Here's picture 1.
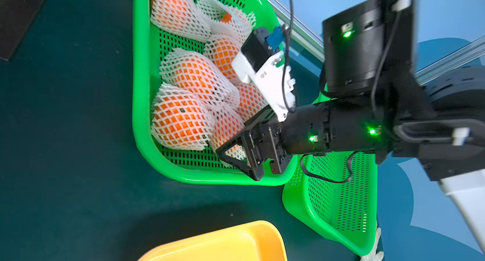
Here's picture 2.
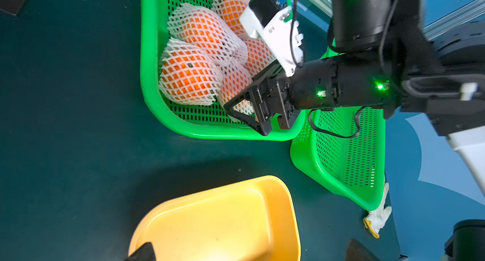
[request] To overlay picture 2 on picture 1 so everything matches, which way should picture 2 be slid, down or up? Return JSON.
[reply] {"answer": "down"}
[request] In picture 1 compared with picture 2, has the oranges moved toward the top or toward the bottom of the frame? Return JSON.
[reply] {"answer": "toward the bottom"}
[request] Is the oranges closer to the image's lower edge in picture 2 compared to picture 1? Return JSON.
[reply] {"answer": "no"}
